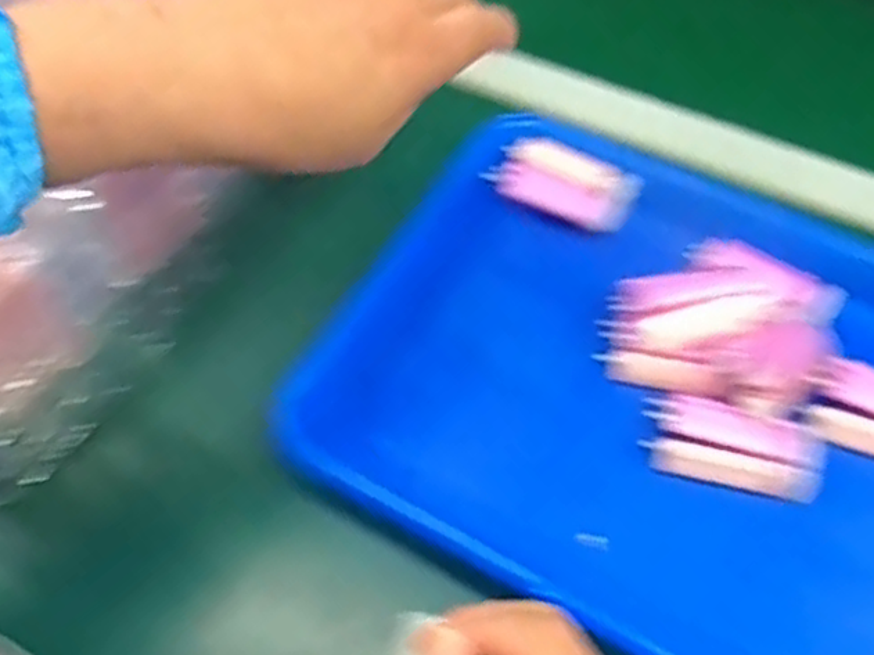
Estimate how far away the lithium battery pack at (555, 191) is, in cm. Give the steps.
Opposite edges: (503, 158), (629, 209)
True size ≈ 7.6 cm
Size in the image = sqrt((629 - 503)^2 + (209 - 158)^2) = 136 px
Focal length ≈ 910 px
Depth = focal length * true size / size in the image = 910 * 7.6 / 136 = 50.9 cm
